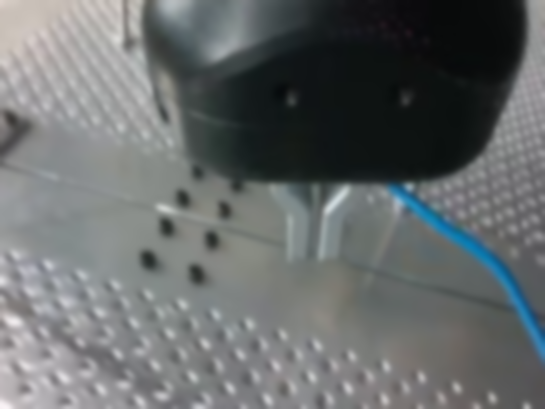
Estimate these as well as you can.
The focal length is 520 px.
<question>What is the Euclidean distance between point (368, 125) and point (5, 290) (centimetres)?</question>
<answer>26.2</answer>
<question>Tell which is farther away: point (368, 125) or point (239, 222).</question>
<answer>point (239, 222)</answer>
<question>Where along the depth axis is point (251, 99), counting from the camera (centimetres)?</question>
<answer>8.1</answer>
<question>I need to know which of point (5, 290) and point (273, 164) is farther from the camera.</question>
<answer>point (5, 290)</answer>
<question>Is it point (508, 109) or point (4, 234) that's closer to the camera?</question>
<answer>point (4, 234)</answer>
